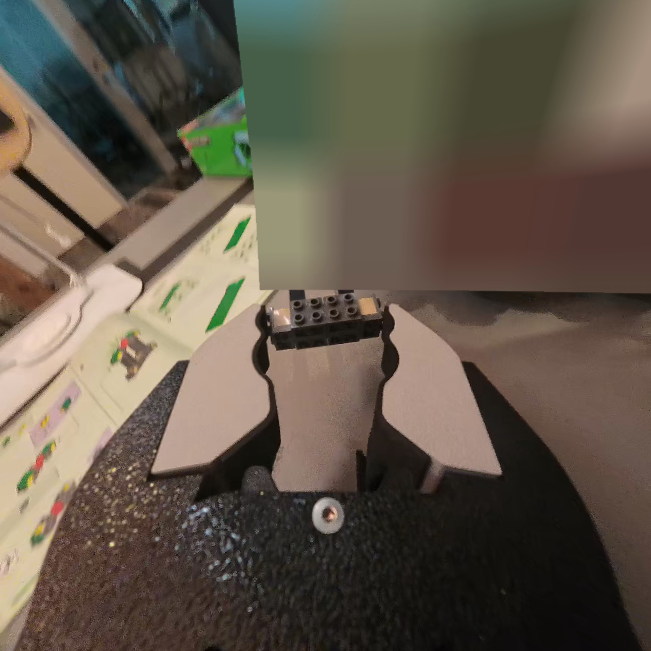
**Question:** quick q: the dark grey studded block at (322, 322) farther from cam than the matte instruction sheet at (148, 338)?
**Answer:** No.

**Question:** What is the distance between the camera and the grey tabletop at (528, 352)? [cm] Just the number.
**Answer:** 15.2

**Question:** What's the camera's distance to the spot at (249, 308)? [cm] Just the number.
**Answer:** 12.0

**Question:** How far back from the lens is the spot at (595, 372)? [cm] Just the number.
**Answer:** 13.6

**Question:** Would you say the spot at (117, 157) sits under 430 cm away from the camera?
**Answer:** Yes.

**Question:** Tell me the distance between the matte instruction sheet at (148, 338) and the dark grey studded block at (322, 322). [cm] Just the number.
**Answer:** 21.4

